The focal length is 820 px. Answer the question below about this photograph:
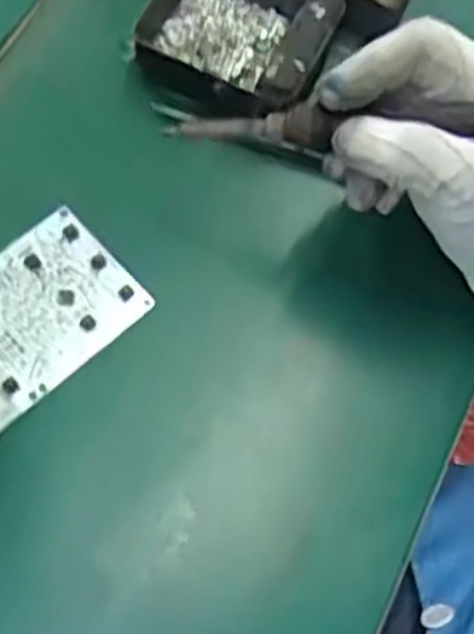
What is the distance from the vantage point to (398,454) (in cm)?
48.5

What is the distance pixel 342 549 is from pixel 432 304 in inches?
6.98

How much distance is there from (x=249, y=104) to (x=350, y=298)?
0.374ft

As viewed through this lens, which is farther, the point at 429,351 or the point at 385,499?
the point at 385,499

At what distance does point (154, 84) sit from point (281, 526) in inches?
10.88

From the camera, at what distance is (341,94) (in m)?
0.350

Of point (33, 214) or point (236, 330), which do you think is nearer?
point (236, 330)

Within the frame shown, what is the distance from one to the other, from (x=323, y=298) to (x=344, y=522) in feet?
0.485

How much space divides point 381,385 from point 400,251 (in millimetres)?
93

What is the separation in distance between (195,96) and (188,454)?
0.710 ft

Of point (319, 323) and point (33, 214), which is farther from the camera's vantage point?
point (33, 214)

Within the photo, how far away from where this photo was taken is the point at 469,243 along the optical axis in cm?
36.6

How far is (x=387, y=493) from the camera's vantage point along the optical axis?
0.494 meters

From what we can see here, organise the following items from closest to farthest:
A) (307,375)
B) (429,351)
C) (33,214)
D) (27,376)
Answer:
(27,376) → (429,351) → (307,375) → (33,214)

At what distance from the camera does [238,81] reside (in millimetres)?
465

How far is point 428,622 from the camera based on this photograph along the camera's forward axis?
48.0cm

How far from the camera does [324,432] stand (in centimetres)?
49.8

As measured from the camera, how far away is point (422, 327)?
441 mm

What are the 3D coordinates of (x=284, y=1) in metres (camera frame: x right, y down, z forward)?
(0.026, -0.171, 0.472)

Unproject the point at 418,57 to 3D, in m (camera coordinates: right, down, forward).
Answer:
(0.072, -0.102, 0.340)

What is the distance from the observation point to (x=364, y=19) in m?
0.468

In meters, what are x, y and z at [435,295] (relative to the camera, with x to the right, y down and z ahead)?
(0.101, -0.010, 0.424)

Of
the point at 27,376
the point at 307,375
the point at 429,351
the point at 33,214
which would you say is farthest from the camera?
the point at 33,214
